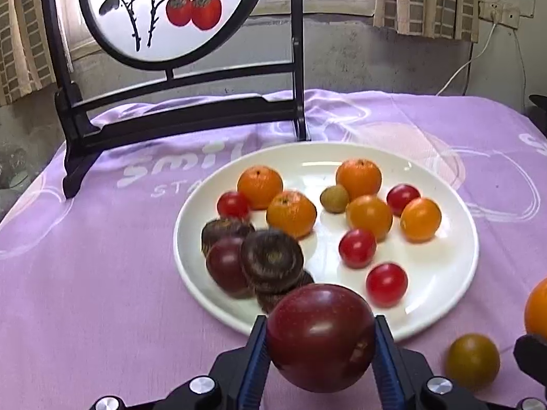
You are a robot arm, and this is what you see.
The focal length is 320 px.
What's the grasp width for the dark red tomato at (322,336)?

3.6 cm

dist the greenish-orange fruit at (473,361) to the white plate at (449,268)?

9.0 cm

